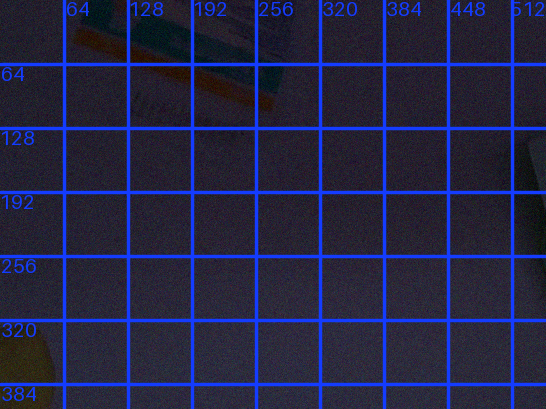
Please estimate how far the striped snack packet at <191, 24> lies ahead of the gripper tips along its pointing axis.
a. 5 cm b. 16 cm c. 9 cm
b.
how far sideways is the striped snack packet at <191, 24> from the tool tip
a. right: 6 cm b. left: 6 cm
b.
